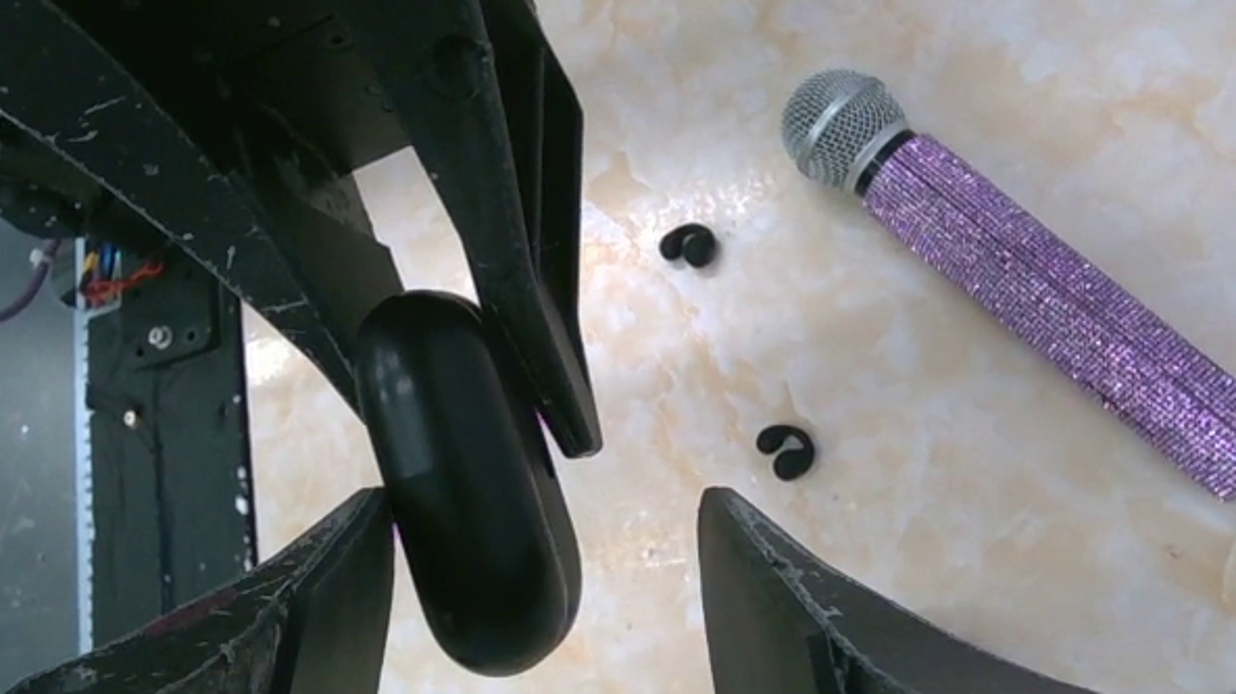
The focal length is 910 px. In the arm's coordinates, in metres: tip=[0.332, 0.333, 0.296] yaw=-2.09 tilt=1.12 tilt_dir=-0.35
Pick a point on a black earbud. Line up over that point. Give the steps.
Black earbud: at (778, 436)
Going straight down, the gripper lands at: (550, 505)
Gap right in the image ≈ 0.010 m
Gap up in the image ≈ 0.054 m
Image right, in the arm's axes = (cos(yaw), sin(yaw)) = (cos(-2.09), sin(-2.09)) = (-0.496, -0.868)
Image up, in the arm's axes = (-sin(yaw), cos(yaw)) = (0.868, -0.496)
Move = gap right × image right + gap up × image up = 0.010 × (-0.496, -0.868) + 0.054 × (0.868, -0.496) = (0.042, -0.035) m
Goal = tip + move = (0.332, 0.333) + (0.042, -0.035) = (0.374, 0.298) m
Length of the move = √(0.042² + (-0.035)²) = 0.055 m
Lined up before moving (within 0.02 m)? 0.055 ≥ 0.02, so no
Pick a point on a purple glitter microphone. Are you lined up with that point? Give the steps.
Purple glitter microphone: at (857, 151)
Going straight down, the gripper lands at: (550, 505)
Gap right in the image ≈ 0.053 m
Gap up in the image ≈ 0.169 m
Image right, in the arm's axes = (cos(yaw), sin(yaw)) = (cos(-2.09), sin(-2.09)) = (-0.496, -0.868)
Image up, in the arm's axes = (-sin(yaw), cos(yaw)) = (0.868, -0.496)
Move = gap right × image right + gap up × image up = 0.053 × (-0.496, -0.868) + 0.169 × (0.868, -0.496) = (0.120, -0.130) m
Goal = tip + move = (0.332, 0.333) + (0.120, -0.130) = (0.452, 0.203) m
Length of the move = √(0.120² + (-0.130)²) = 0.177 m
Lined up (within 0.02 m)? 0.177 ≥ 0.02, so no
